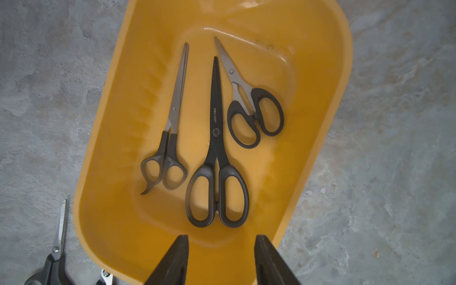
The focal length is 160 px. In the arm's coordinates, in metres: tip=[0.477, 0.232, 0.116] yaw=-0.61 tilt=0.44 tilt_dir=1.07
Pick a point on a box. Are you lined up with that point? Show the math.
Box: pixel (110, 123)
Spot straight below the gripper: (226, 196)
Offset right in the picture ≈ -0.099 m
Offset up in the picture ≈ 0.071 m
Picture right, in the arm's axes = (cos(yaw), sin(yaw)) = (cos(-0.61), sin(-0.61)) = (0.820, -0.573)
Picture up, in the arm's axes = (-sin(yaw), cos(yaw)) = (0.573, 0.820)
Move = offset right * picture right + offset up * picture up = -0.099 * (0.820, -0.573) + 0.071 * (0.573, 0.820) = (-0.040, 0.115) m
New position = tip + move = (0.477, 0.232) + (-0.040, 0.115) = (0.437, 0.347) m
Length of the move = sqrt((-0.040)^2 + 0.115^2) = 0.122 m
Lined up (within 0.02 m)? 0.122 >= 0.02, so no
